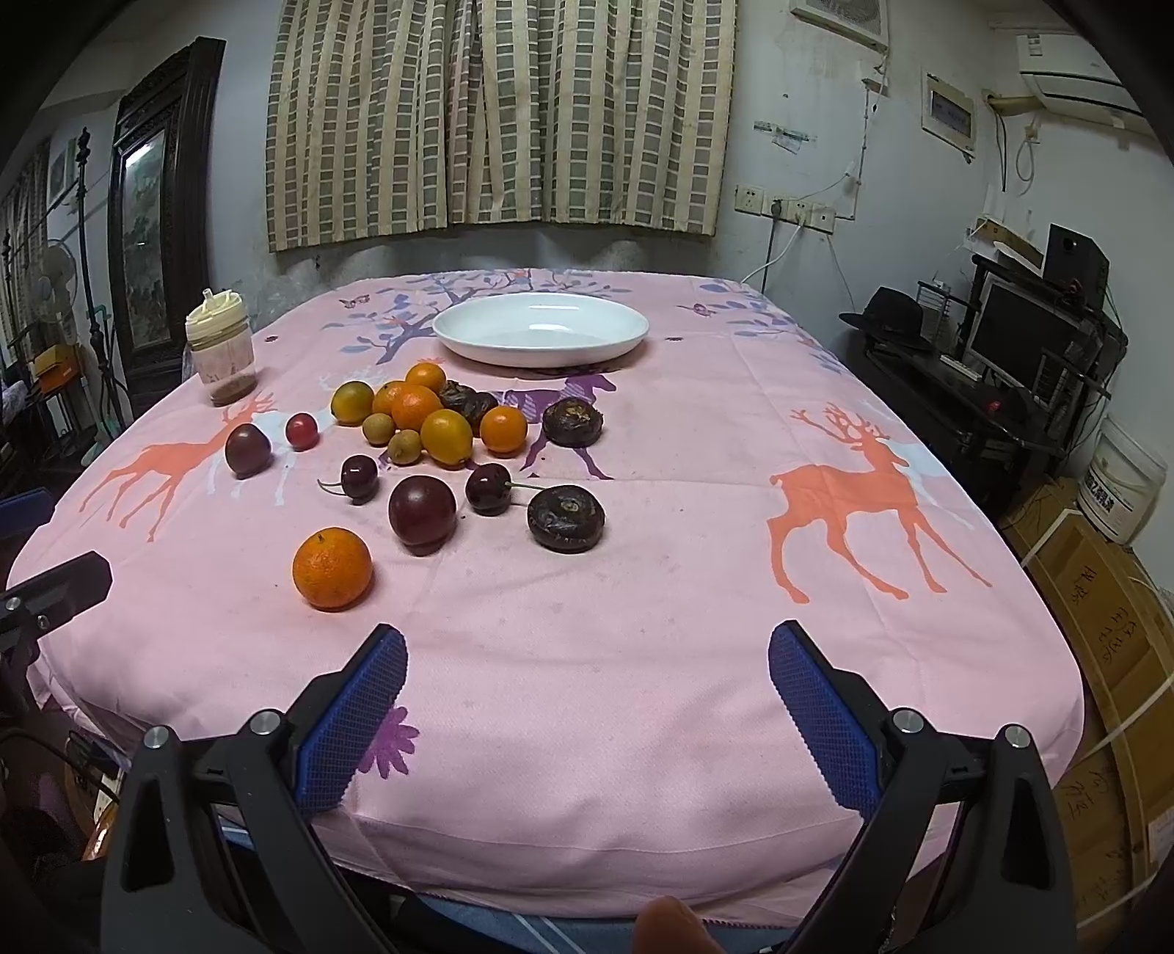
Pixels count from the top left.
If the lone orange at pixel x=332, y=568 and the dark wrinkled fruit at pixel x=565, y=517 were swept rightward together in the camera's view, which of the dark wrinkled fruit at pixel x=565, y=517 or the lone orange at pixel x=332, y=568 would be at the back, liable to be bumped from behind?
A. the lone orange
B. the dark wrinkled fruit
A
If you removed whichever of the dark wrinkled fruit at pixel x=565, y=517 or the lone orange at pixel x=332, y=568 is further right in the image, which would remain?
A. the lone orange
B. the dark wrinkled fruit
A
